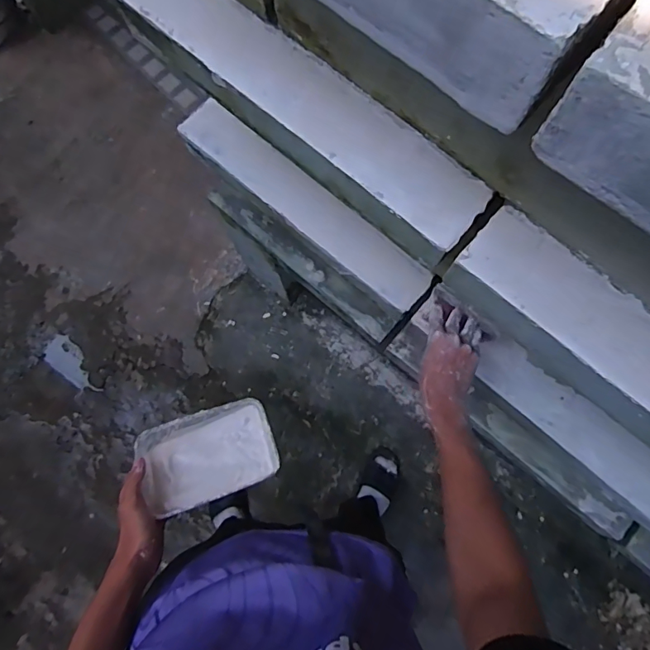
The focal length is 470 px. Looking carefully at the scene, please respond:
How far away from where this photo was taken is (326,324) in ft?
5.022

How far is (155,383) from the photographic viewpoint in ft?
5.110

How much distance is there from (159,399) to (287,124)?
1225mm

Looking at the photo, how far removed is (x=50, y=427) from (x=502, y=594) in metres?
1.495

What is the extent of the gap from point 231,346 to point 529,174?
4.052ft

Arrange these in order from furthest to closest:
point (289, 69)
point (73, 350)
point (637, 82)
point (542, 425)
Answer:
1. point (73, 350)
2. point (542, 425)
3. point (289, 69)
4. point (637, 82)

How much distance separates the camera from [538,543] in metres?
1.370

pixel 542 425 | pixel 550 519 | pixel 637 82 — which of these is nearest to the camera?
pixel 637 82

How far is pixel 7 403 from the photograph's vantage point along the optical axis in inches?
59.17

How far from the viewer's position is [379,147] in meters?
0.524

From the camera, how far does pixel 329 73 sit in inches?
21.48

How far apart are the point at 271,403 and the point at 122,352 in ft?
1.746

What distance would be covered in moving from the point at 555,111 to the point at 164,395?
1489 mm

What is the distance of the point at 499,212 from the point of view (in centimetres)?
50.3

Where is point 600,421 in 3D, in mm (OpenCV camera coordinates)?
(420, 147, 716)

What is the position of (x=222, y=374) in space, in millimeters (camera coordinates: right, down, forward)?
(-339, 162, 1545)

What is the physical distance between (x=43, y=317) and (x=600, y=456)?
1.658 meters

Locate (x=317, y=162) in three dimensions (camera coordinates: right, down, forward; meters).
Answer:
(-0.008, -0.191, 0.553)

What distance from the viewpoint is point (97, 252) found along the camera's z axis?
5.487ft

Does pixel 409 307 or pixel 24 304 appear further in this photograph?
pixel 24 304

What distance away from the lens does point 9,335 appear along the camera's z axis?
1.577 m

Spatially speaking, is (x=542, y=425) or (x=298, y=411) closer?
(x=542, y=425)

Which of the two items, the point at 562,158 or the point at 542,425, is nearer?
the point at 562,158
